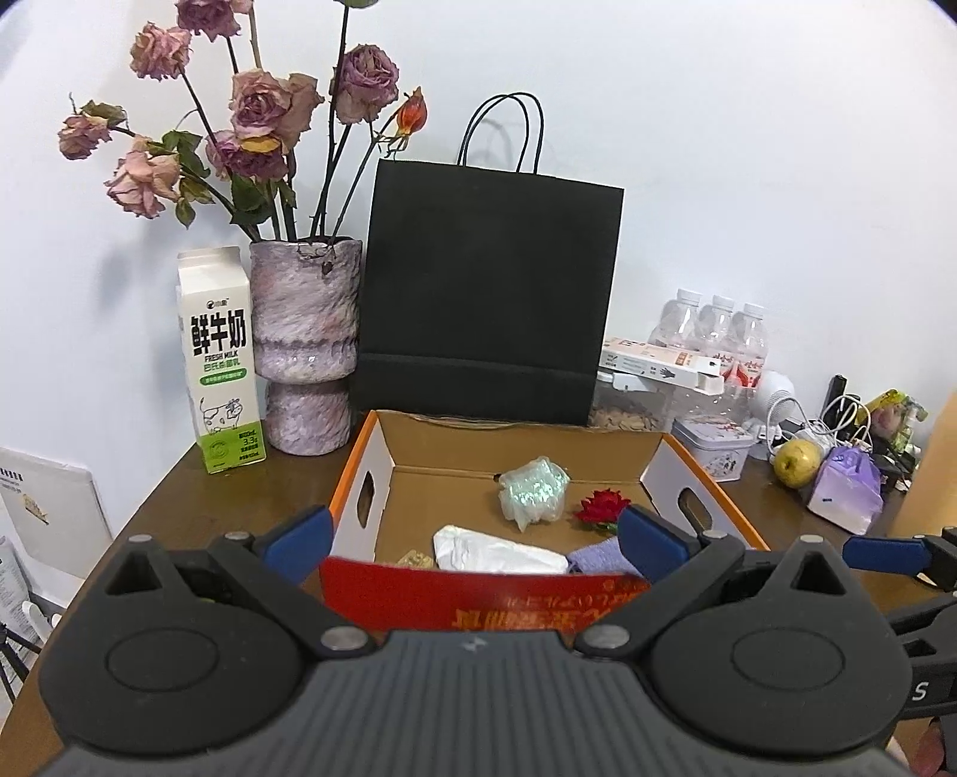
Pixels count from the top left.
- width of the black paper bag in centimeters?
- 25.2 cm
- Who's farther from the camera here, the milk carton or the cardboard box located at <417, 476>?
- the cardboard box
- Using depth, how far is the black paper bag located at <486, 284> from the milk carton located at <214, 284> in centimeters?
- 27.5 cm
- Find the distance between the vase located at <304, 287> and the camera. Answer in centimeters.
- 40.8 cm
- From where this photo was taken, how far away is the black paper bag in centimeters?
- 44.0 cm
